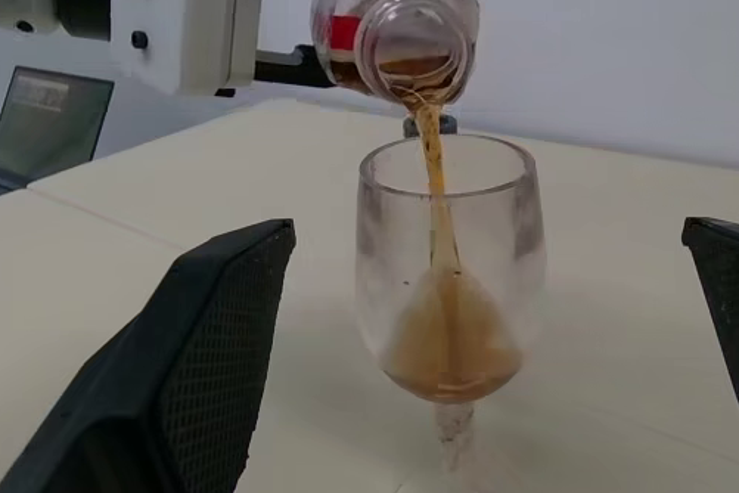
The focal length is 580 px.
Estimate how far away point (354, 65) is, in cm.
18.8
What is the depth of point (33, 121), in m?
0.93
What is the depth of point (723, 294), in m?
0.09
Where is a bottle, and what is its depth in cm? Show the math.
Pixel: (394, 36)
Opposite edges: (311, 19), (474, 60)
Size in the image = √((474 − 311)² + (60 − 19)²) = 168 px
Actual size ≈ 5.6 cm
Depth = focal length × actual size ÷ size in the image = 580 × 5.6 ÷ 168 = 19.3 cm
